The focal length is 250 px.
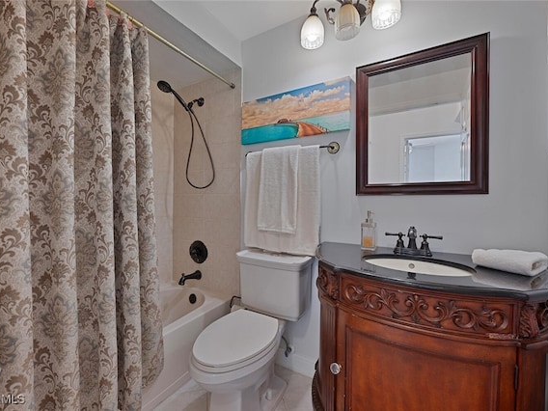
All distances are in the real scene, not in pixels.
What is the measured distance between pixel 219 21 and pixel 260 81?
0.47 m

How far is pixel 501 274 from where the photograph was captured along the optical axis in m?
0.96

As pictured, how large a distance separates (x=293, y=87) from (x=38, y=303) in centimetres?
173

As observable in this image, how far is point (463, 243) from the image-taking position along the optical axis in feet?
4.17

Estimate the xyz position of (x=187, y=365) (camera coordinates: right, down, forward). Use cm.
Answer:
(-57, 104, 160)

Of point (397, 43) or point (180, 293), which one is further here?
point (180, 293)

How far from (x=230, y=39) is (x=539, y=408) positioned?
242cm

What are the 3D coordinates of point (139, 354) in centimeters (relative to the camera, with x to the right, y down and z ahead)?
(-52, 58, 94)

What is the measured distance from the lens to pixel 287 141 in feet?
5.70

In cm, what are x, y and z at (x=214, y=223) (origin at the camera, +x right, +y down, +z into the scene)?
(-51, 15, 208)

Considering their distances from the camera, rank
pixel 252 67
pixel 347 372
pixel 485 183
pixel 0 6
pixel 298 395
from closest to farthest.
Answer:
pixel 0 6 → pixel 347 372 → pixel 485 183 → pixel 298 395 → pixel 252 67

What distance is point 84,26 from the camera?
0.89 meters

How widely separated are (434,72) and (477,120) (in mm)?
339

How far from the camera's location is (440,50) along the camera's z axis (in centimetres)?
132

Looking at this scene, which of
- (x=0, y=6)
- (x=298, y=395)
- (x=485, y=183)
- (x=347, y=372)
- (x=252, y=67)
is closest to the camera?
(x=0, y=6)

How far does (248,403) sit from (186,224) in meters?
1.44

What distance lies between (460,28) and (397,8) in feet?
1.33

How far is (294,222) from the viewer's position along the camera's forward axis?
5.23 feet

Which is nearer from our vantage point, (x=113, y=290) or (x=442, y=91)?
(x=113, y=290)

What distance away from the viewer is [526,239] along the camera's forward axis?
3.82 feet

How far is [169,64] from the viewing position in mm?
1869

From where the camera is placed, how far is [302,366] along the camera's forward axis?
1.68m

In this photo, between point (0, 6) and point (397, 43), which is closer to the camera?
point (0, 6)
